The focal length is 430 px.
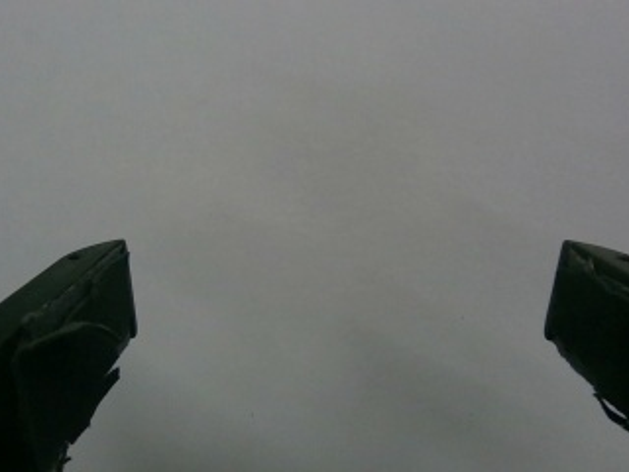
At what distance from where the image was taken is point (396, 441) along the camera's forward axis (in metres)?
0.145

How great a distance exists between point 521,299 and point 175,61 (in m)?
0.195

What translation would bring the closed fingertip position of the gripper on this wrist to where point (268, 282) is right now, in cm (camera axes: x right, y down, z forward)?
(-2.3, 1.2, 5.6)

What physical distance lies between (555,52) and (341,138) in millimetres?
110

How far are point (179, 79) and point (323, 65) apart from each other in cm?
7.2

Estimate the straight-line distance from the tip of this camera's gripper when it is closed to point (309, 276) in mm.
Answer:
57

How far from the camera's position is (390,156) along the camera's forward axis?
18.6cm

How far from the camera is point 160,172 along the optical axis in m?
0.191

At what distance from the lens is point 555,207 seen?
172 millimetres

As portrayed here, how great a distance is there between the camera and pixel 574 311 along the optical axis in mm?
82

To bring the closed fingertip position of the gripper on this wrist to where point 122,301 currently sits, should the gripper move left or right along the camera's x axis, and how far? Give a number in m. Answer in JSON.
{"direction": "left", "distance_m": 0.043}

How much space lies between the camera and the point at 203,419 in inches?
5.92

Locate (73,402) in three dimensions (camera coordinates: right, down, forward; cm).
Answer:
(-3.9, 2.7, 6.7)

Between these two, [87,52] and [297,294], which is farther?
[87,52]

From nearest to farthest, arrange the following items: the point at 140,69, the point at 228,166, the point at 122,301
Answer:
the point at 122,301
the point at 228,166
the point at 140,69

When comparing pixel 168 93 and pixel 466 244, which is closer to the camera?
pixel 466 244

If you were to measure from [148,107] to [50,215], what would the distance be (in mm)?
68

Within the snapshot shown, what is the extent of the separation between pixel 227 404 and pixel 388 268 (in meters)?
0.078

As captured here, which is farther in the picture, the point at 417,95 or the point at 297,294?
the point at 417,95

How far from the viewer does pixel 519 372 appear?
0.151 metres

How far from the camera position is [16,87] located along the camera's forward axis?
217 millimetres

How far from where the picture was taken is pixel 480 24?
0.213 metres

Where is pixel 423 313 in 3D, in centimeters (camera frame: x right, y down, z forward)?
(4.0, 2.9, 16.0)

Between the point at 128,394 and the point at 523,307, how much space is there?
0.149 metres

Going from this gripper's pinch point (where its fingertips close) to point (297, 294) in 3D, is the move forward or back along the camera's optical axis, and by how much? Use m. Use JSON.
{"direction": "forward", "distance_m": 0.053}

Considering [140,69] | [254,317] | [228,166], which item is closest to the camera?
[254,317]

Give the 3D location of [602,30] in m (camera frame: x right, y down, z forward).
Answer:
(0.136, -0.097, 0.206)
